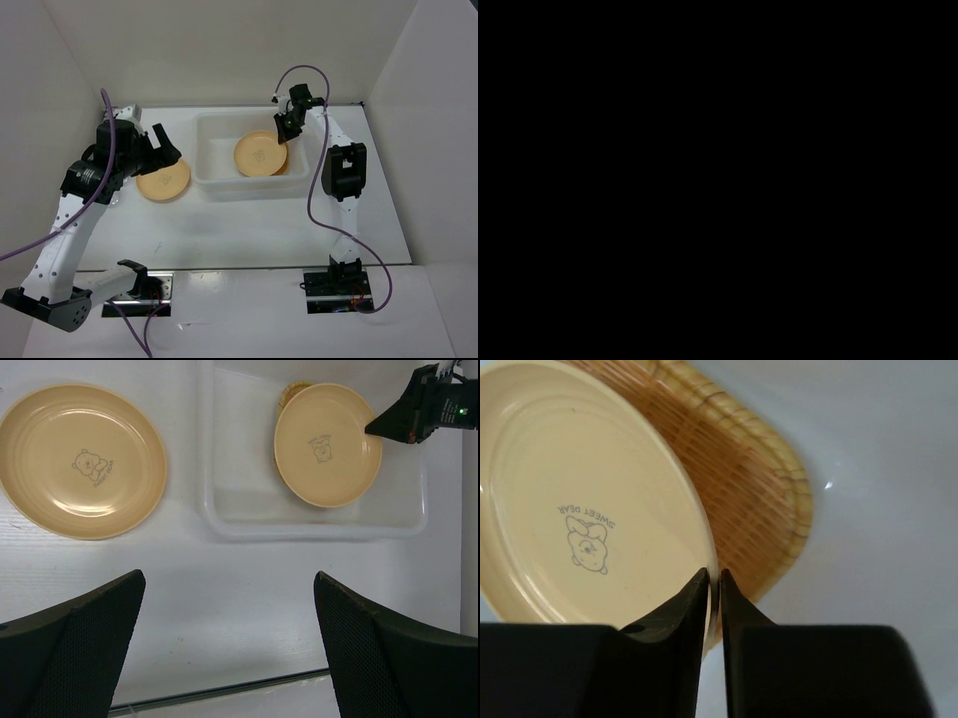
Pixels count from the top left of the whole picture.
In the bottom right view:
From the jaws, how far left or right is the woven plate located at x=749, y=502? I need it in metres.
right: 0.020 m

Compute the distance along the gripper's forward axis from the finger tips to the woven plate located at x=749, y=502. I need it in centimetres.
5.0 cm

